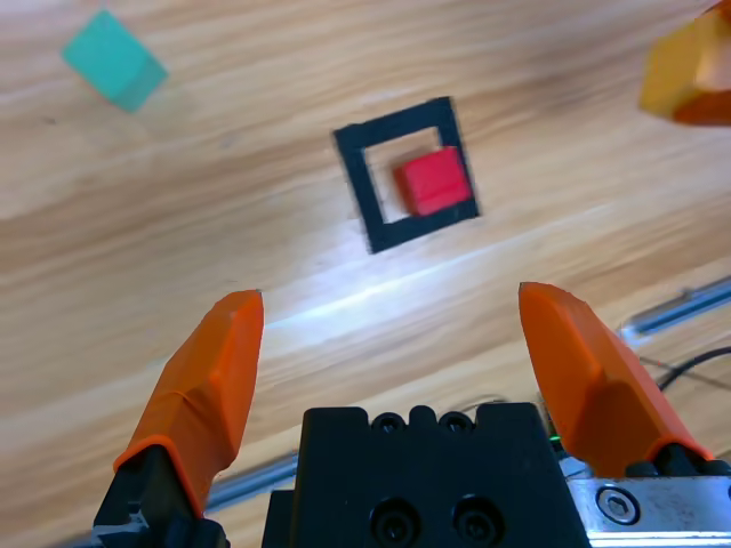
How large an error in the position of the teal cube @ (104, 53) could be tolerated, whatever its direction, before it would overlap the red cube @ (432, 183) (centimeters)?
17.4
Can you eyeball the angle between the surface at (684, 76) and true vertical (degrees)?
1
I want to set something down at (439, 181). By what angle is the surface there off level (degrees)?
2
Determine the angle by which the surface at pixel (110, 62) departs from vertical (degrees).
89
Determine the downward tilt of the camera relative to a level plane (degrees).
76
